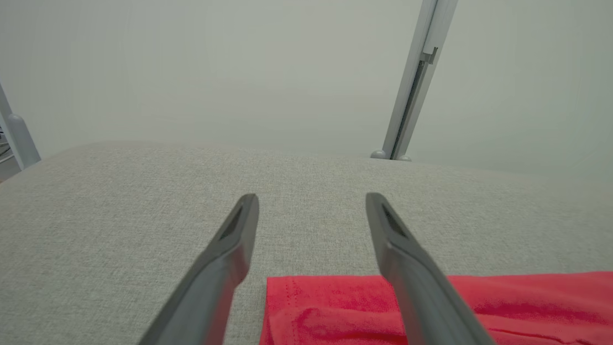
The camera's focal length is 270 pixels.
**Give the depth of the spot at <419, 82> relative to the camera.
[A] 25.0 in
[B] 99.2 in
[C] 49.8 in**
[A] 25.0 in

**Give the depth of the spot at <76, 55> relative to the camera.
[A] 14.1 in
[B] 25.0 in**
[B] 25.0 in

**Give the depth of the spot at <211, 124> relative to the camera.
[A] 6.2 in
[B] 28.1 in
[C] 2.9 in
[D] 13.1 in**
[B] 28.1 in

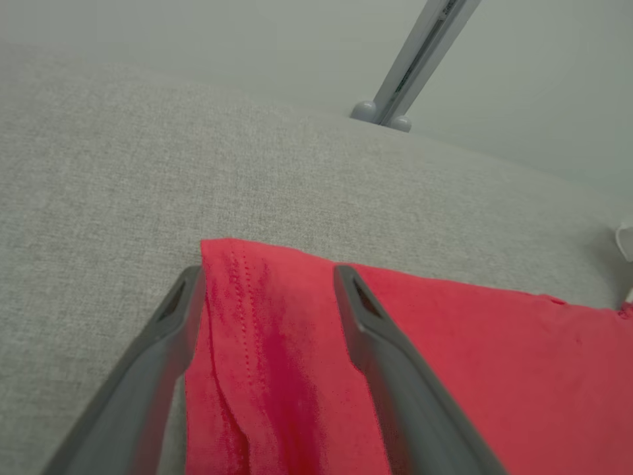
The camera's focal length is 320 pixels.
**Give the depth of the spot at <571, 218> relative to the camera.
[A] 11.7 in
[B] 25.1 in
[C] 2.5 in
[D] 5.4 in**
[A] 11.7 in

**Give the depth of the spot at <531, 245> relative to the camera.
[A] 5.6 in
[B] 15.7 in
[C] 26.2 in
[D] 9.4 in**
[D] 9.4 in

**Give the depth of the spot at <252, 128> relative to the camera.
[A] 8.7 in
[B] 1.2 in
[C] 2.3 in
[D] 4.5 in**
[A] 8.7 in

